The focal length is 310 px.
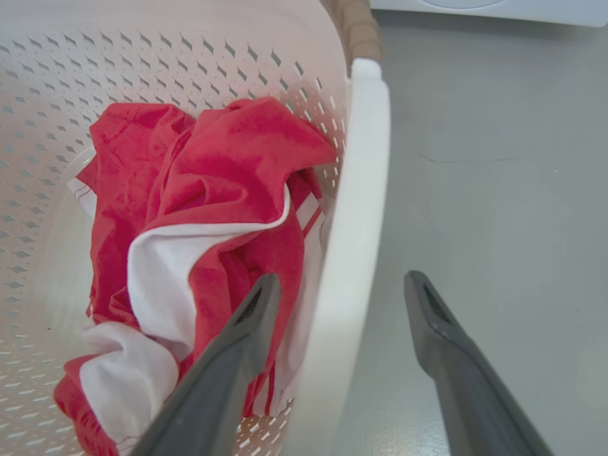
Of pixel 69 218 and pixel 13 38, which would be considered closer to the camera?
pixel 13 38

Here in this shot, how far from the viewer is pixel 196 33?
6.49 inches

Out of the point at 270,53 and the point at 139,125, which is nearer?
the point at 270,53

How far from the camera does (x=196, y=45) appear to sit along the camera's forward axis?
172 millimetres

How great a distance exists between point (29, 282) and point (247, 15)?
23.7 cm

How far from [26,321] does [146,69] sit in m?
0.190

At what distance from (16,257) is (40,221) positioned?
2.9 centimetres

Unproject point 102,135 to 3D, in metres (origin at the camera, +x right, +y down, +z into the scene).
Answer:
(-0.127, -0.059, 0.217)

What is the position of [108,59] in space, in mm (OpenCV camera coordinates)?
(-109, -95, 193)

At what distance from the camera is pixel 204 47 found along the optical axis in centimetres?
17.1

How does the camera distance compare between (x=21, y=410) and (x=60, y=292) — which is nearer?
(x=21, y=410)

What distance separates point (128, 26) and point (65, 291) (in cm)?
18.6

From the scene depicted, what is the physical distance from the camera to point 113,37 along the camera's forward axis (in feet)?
0.594

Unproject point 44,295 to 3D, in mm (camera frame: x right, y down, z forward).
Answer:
(-190, 50, 242)

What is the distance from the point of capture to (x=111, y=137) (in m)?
0.217

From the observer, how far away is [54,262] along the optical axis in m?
0.249

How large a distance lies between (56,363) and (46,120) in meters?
0.161

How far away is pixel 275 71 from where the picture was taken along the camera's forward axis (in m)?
0.166

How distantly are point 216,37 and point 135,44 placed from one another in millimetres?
51

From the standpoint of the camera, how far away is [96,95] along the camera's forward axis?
0.216 meters

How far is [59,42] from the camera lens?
18.8cm
